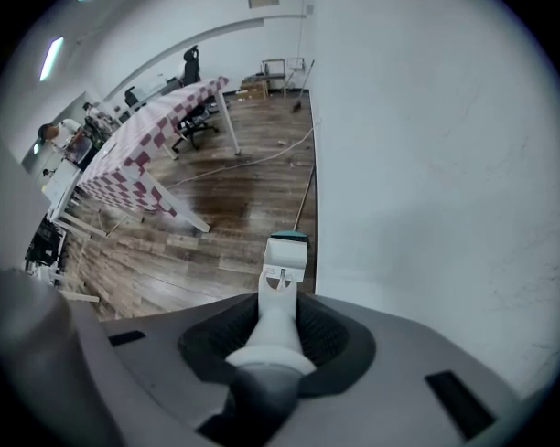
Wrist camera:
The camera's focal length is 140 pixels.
**What's the range from the camera to the spot at pixel <355, 148>? (Unit: millimeters)**
410mm

**Which one is closer to the lens, the spot at pixel <180, 191> or the spot at pixel <391, 172>, in this image?**
The spot at pixel <391, 172>

**Need depth of the spot at pixel <291, 174> from the camera. (Unit: millimeters)**
1194mm

**Distance from camera: which is greater, the spot at pixel <263, 221> or the spot at pixel <360, 165>?**
The spot at pixel <263, 221>

**what is distance of the spot at pixel <273, 108> to the camera
(Unit: millimeters)**
1812mm

